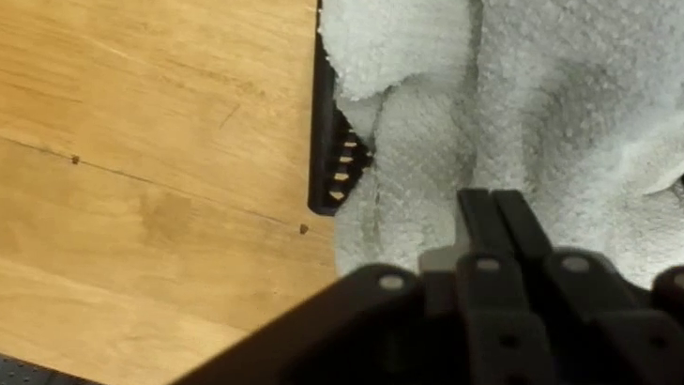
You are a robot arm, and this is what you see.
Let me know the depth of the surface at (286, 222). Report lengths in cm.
about 39.4cm

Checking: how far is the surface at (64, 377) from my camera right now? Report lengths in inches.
about 42.0in

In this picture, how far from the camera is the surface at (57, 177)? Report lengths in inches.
about 15.7in

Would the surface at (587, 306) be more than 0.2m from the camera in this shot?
no

